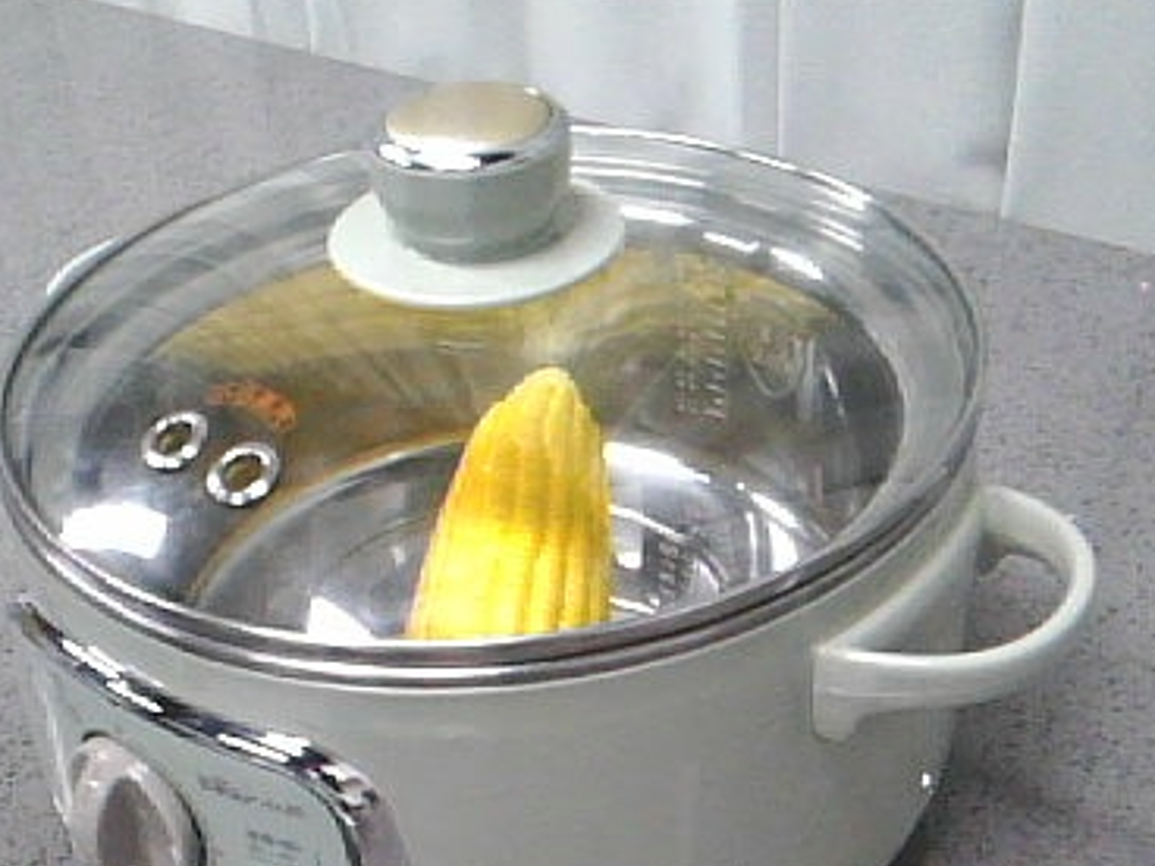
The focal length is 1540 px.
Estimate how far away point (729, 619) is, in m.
0.30
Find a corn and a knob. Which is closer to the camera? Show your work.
Corn: pixel (519, 556), depth ≈ 39.0 cm
Knob: pixel (130, 823), depth ≈ 33.6 cm
Depths: 33.6 < 39.0
Closer to the camera: knob
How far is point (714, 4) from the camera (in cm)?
74.3
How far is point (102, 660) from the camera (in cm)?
33.4
